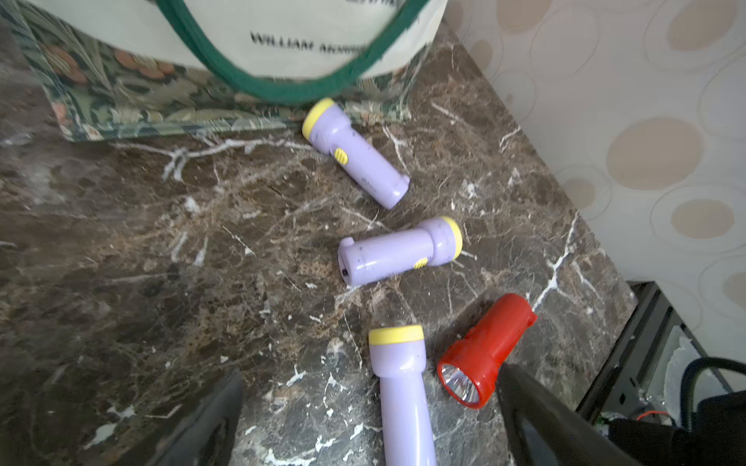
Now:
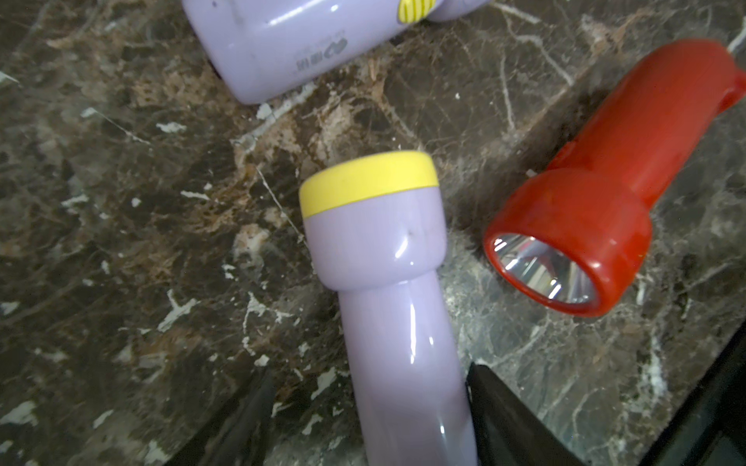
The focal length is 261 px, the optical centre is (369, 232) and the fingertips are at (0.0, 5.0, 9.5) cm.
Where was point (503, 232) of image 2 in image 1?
[445, 363]
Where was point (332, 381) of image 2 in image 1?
[361, 431]
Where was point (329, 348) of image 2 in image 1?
[362, 411]
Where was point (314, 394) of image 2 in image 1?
[352, 437]
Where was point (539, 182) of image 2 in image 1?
[460, 343]
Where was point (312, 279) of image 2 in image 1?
[359, 371]
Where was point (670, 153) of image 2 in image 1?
[507, 342]
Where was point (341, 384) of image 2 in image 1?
[365, 433]
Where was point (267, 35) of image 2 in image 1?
[371, 266]
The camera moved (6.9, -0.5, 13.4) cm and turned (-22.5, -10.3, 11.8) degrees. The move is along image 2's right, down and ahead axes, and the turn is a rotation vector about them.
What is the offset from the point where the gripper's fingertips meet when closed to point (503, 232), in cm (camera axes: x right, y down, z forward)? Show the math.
In image 1: (445, 363)
Lens distortion: small
With the camera's turn undone = (445, 363) rotated by (22.5, 10.3, -11.8) degrees = (504, 234)
Parallax in y = 234 - 232 = 2 px, too small to triangulate
Estimated depth ≈ 9.6 cm
Right of the camera = (x - centre x) · depth / focal length = (503 - 369) · 9.6 / 261 = 4.9 cm
Down from the camera = (y - centre y) · depth / focal length = (232 - 232) · 9.6 / 261 = 0.0 cm
From the fingertips = (right, down, depth) - fingertips = (4.9, 0.0, 9.6) - (0.0, 5.0, 9.5) = (4.9, -5.0, 0.1) cm
Between the fingers? no
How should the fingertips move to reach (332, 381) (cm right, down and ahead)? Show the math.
In image 1: (361, 431)
Lens distortion: small
With the camera's turn undone = (361, 431) rotated by (22.5, 10.3, -11.8) degrees = (431, 297)
Parallax in x = 431 - 332 = 99 px
Pixels from centre = 431 - 369 = 62 px
Depth = (focal length · move right - pixels from centre · move ahead) / parallax = (261 · 6.9 - 62 · 13.4) / 99 = (1800.9 - 830.8) / 99 = 970.1 / 99 = 9.8 cm
Right of the camera ≈ -1.4 cm
Down from the camera ≈ 5.2 cm
From the fingertips = (right, down, depth) - fingertips = (-1.4, 5.2, 9.8) - (0.0, 5.0, 9.5) = (-1.4, 0.2, 0.3) cm
Between the fingers? yes
